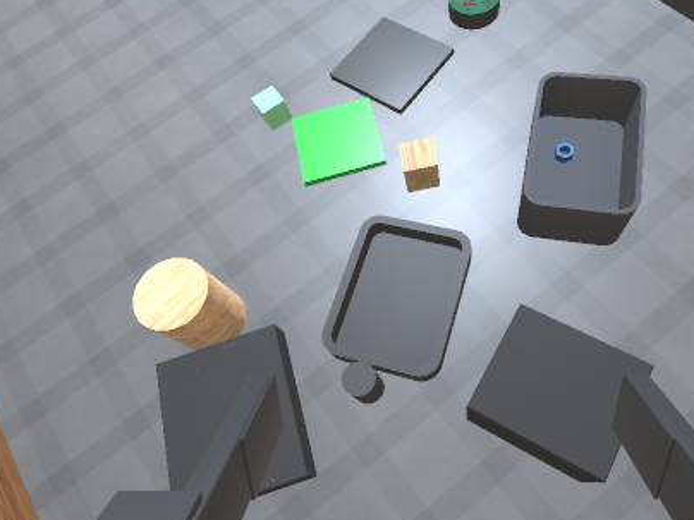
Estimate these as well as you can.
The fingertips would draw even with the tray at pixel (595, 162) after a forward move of 10.1 inches.
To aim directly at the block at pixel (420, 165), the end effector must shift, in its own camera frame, up.
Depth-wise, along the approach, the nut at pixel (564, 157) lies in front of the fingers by 10.0 inches.
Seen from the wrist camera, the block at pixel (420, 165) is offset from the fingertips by 0.2 inches left.
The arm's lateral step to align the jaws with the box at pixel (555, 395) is 2.5 inches right.
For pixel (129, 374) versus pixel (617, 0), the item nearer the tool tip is pixel (129, 374).
